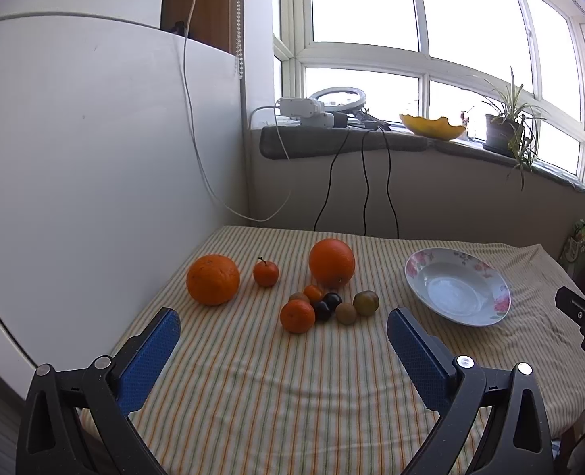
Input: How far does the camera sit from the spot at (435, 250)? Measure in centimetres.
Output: approximately 36.6 centimetres
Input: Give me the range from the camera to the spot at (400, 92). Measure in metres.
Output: approximately 1.094 metres
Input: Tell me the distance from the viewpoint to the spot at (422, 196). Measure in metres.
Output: approximately 0.574 metres
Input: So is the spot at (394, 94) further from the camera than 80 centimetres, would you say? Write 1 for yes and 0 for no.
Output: 1
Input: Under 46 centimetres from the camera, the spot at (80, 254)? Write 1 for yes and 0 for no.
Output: 1
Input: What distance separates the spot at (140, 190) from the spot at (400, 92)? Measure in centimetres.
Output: approximately 135.3 centimetres
